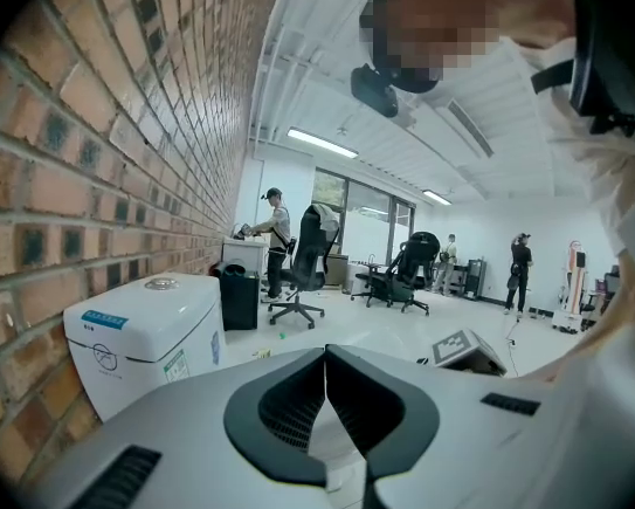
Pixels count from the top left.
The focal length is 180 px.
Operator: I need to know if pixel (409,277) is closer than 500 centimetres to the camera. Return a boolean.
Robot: True
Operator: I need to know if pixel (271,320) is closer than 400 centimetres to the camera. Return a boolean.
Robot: True
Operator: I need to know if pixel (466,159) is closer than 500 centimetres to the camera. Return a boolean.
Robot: True
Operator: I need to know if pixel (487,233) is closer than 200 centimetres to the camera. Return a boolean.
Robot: False
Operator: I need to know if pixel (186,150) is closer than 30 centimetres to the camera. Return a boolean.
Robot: False
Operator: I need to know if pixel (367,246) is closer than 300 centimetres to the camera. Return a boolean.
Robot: False
